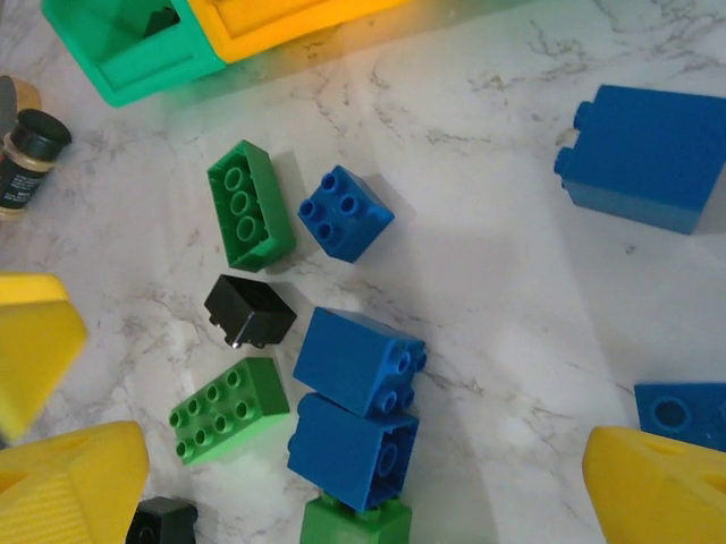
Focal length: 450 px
If a person has spotted the square blue brick at (356,458), is looking rightward in the picture the right advice for finding the green lego at (243,401)?
Options: yes | no
no
In a left-to-right scan of the image, is the green lego at (243,401) met before or after the midpoint?
Options: after | before
before
